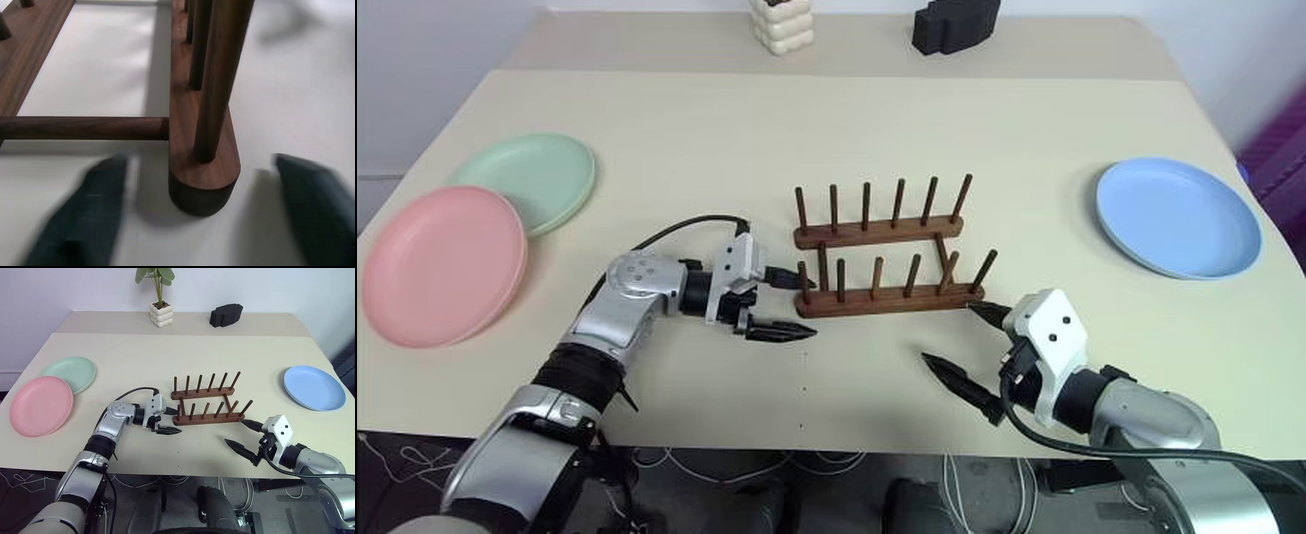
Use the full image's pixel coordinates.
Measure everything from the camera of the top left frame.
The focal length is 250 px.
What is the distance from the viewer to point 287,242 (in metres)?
0.08

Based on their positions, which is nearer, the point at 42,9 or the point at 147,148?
the point at 147,148

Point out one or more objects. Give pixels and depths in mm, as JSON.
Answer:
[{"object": "wooden dish rack", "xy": [200, 179], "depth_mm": 77}]

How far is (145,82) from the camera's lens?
0.14 m

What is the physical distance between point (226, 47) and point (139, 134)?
0.171 ft

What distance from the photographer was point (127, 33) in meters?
0.17

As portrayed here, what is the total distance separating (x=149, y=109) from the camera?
0.12 meters

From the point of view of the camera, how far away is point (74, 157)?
99 millimetres

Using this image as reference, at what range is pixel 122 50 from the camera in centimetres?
15.5

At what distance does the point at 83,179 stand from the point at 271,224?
67mm

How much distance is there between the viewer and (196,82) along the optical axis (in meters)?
0.10

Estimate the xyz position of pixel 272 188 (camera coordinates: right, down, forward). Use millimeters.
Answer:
(35, 21, 95)

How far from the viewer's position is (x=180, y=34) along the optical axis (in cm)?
13.7

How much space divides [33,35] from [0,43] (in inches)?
0.71

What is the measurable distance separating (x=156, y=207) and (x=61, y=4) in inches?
6.56

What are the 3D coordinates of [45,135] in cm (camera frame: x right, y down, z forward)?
(-5.1, 0.1, 9.9)

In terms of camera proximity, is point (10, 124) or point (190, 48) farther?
point (190, 48)

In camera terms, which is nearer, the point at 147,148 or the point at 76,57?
the point at 147,148
